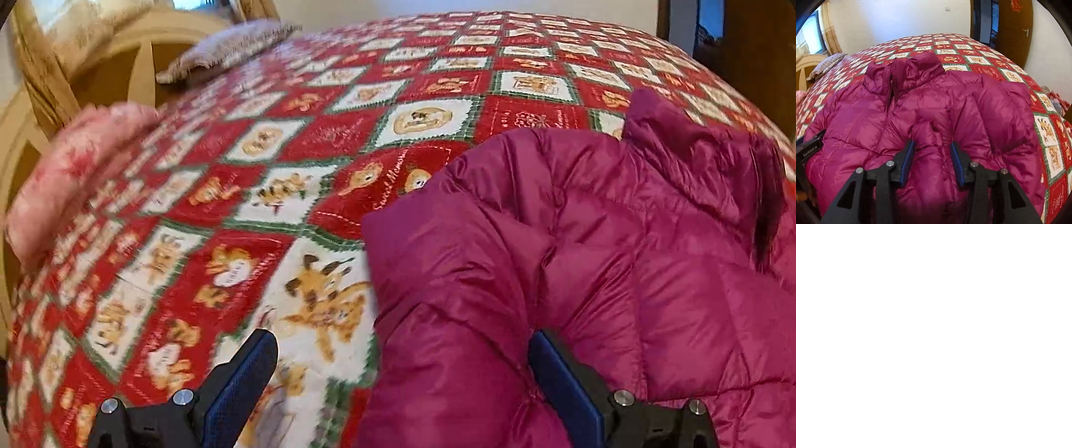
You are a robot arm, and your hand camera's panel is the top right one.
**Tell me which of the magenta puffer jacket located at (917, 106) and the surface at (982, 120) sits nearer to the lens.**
The surface at (982, 120).

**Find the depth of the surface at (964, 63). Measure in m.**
I'd say 0.268 m.

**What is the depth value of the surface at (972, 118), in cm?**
It's roughly 12.2 cm from the lens.

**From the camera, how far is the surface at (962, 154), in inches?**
Roughly 3.5 in from the viewpoint.

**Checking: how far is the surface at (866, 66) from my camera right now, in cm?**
Estimated at 32.9 cm.

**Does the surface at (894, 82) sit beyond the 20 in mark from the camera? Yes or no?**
no

